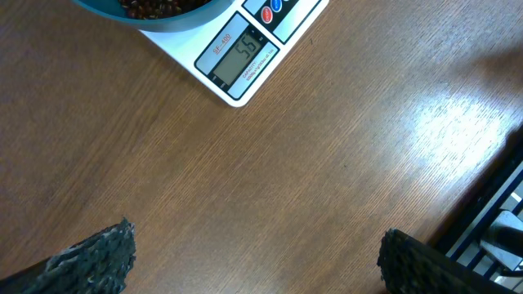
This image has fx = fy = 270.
Operator: How much farther forward along the tool axis is the dark rack at [476, 219] than the fingertips in cm?
Robot: Counting only the direction the gripper points, the dark rack at [476, 219] is ahead of the jaw tips by 14.4 cm.
Operator: How far across, left or right, is the dark rack at [476, 219] from the jaws in cm?
Robot: To line the gripper up with the dark rack at [476, 219], it needs to move 22.6 cm right.
